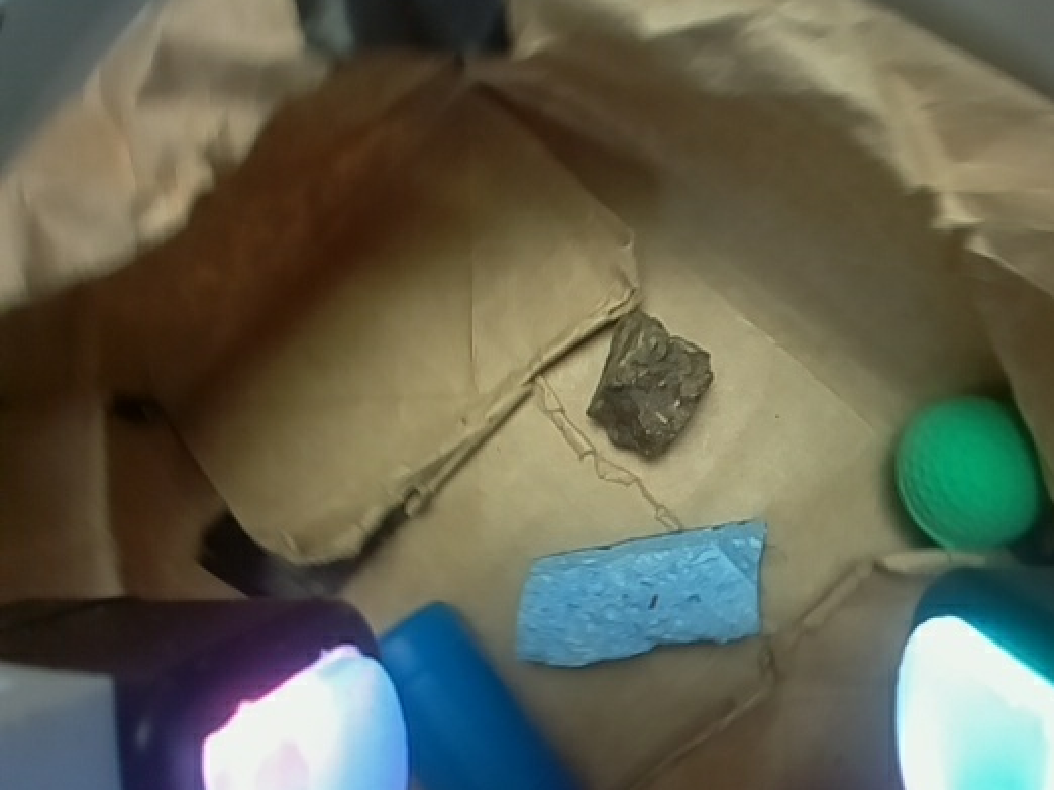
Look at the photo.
A ruler laid along the pale-blue sponge would read about 64 mm.
In reality, the pale-blue sponge is 30 mm wide.
Straight-line distance, the pale-blue sponge at column 643, row 595 to the green ball at column 970, row 473: 88 mm.
From the lens, the pale-blue sponge is about 176 mm away.
